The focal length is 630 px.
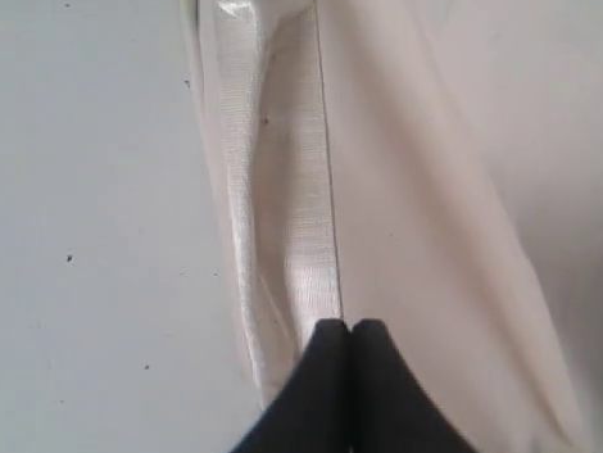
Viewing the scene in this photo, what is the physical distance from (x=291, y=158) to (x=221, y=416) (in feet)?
0.32

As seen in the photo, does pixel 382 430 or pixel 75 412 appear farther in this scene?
pixel 75 412

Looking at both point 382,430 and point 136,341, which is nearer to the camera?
point 382,430

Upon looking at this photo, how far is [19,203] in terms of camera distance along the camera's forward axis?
236 millimetres

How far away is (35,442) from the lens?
0.22 m

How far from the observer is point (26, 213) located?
9.30 inches

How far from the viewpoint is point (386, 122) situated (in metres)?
0.23

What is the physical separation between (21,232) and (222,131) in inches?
3.19

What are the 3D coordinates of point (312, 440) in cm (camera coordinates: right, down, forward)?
(0.1, 2.6, 7.8)

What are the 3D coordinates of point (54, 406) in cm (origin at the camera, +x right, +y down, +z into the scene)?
(-8.4, 6.1, 22.6)

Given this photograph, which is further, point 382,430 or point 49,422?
point 49,422

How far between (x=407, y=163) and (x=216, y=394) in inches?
4.33

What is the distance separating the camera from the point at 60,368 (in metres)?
0.23

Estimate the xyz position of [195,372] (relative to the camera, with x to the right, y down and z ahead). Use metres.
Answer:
(-0.038, 0.053, 0.238)

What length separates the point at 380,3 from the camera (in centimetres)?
23.1

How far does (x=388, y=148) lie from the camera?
0.23 metres

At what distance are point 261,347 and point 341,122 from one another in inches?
3.27

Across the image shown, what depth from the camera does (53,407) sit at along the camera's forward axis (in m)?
0.23

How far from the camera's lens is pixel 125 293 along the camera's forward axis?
0.780ft

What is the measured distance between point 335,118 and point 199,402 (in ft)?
0.37

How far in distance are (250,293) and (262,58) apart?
0.265ft
